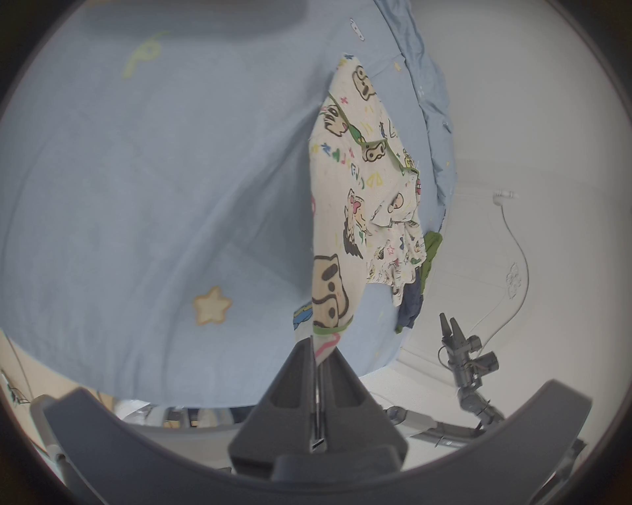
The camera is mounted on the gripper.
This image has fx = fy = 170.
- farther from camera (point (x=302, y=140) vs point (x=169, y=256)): point (x=302, y=140)
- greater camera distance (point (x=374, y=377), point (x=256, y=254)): point (x=374, y=377)
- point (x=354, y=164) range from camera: 5.5 inches
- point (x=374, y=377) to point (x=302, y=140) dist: 44.3 inches
